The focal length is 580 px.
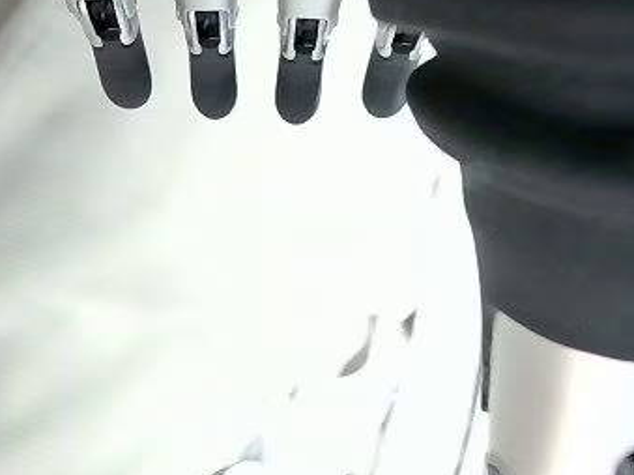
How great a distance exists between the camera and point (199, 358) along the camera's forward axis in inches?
15.41

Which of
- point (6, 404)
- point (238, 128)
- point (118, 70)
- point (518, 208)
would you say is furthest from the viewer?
point (238, 128)

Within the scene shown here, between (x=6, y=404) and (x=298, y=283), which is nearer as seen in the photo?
(x=6, y=404)

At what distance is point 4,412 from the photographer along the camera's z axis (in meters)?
0.317

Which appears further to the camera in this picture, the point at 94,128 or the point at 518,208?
the point at 94,128

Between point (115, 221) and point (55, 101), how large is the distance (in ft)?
0.306

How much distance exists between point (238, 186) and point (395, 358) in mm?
302

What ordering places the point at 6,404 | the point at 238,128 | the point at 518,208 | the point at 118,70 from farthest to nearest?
1. the point at 238,128
2. the point at 6,404
3. the point at 118,70
4. the point at 518,208

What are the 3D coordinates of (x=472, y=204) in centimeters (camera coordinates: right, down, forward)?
(1.8, -0.4, 7.4)

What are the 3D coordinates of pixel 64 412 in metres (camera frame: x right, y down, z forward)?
(-0.145, 0.102, 0.331)

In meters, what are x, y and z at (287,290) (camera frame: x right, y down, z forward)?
(-0.022, 0.042, 0.455)

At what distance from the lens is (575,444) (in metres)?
0.081

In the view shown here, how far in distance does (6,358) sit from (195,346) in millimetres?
116

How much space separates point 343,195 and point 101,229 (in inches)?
8.67

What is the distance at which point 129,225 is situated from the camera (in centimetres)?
36.2

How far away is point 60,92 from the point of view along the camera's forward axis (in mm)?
377

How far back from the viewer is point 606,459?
81 mm

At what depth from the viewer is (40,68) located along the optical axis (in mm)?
383

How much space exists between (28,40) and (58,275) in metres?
0.174

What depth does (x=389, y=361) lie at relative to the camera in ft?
1.997

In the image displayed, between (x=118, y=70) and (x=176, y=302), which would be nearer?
(x=118, y=70)

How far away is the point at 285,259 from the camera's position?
0.450m
